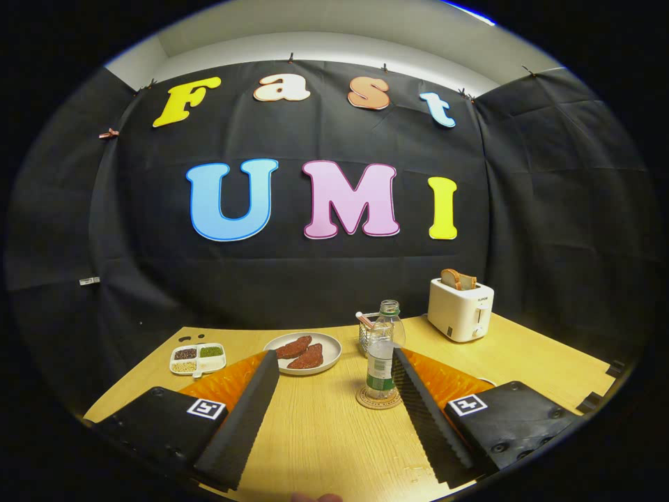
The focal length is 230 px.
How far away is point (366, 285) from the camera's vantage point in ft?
2.526

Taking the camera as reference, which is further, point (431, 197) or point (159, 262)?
point (431, 197)

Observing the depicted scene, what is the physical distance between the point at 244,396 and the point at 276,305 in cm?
64.7

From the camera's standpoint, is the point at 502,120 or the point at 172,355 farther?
the point at 502,120

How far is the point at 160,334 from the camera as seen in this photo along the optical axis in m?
0.611

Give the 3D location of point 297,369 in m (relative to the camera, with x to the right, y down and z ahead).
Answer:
(-0.078, 0.281, 0.413)

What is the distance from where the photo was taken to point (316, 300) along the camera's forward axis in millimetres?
729

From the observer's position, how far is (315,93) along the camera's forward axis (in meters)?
0.715

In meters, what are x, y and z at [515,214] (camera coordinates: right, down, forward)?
(0.870, -0.216, 0.838)

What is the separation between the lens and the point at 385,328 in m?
0.314

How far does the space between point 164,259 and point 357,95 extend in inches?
41.43

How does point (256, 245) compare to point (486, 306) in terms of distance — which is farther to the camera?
point (256, 245)

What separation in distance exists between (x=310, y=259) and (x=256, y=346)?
34.6cm

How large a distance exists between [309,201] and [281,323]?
46.5cm

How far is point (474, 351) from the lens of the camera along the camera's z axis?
0.439 meters

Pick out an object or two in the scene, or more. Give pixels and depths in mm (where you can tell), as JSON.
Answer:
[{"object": "clear glass vessel", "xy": [393, 323]}, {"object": "white plate", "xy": [326, 360]}, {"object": "clear plastic bottle", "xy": [380, 366]}, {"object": "white toaster", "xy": [460, 308], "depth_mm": 504}, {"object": "round coaster", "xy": [376, 404], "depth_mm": 306}, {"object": "wire basket", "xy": [366, 335]}]

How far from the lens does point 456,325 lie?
511mm

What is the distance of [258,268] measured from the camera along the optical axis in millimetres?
682
